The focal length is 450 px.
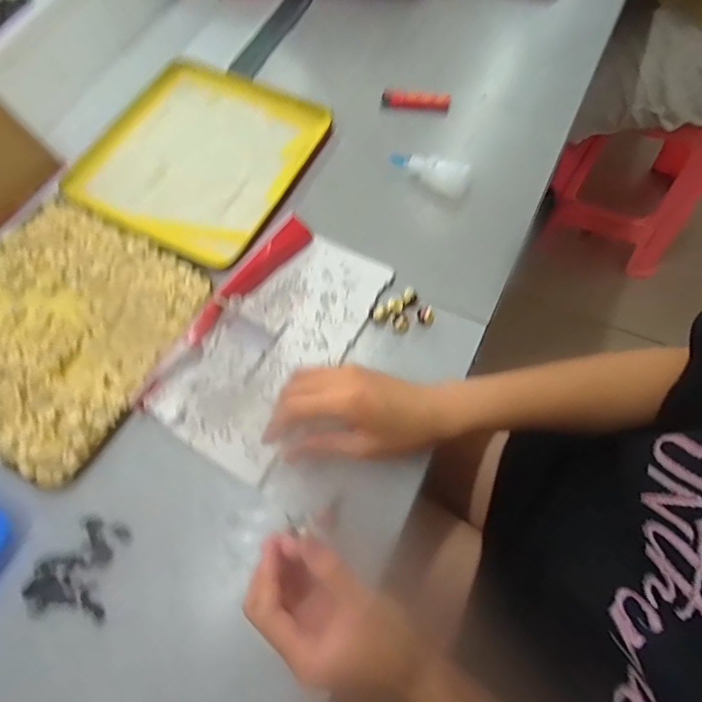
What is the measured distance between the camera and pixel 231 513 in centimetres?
37.5

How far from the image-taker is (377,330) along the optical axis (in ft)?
1.398

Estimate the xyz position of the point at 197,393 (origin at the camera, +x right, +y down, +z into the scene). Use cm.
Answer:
(-14.1, 3.9, 41.2)

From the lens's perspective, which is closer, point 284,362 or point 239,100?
point 284,362

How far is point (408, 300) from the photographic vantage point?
16.78 inches

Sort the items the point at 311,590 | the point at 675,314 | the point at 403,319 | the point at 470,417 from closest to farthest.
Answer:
the point at 311,590 → the point at 470,417 → the point at 403,319 → the point at 675,314

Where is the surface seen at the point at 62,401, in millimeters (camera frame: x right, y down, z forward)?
(-256, 44, 399)

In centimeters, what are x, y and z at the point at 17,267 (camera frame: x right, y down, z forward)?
(-34.5, -8.6, 46.6)

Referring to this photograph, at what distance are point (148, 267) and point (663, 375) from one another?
1.544 feet

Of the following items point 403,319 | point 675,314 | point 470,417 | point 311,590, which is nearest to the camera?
point 311,590

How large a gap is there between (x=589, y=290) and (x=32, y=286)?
132.5cm

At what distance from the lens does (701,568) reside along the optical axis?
0.242m

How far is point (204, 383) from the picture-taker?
414 millimetres

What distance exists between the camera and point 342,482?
1.240ft

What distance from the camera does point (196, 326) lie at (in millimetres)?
419

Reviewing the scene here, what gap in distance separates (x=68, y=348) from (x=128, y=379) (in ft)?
0.244

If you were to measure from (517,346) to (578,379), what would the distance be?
1006mm

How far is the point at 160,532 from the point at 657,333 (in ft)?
4.851

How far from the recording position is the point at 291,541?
0.285 m

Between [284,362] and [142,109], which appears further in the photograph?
[142,109]

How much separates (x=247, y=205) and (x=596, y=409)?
39.8 cm

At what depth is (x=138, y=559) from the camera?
0.362 m

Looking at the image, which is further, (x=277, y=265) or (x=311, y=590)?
(x=277, y=265)
